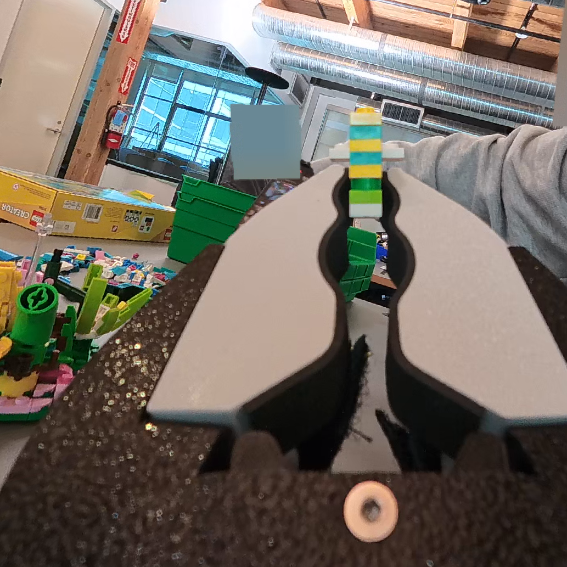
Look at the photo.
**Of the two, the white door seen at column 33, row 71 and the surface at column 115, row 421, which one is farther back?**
The white door seen at column 33, row 71

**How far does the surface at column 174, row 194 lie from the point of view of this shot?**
4950 millimetres

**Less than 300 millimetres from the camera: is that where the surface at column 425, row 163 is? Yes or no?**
No

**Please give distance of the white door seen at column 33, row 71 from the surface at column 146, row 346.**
5517 millimetres

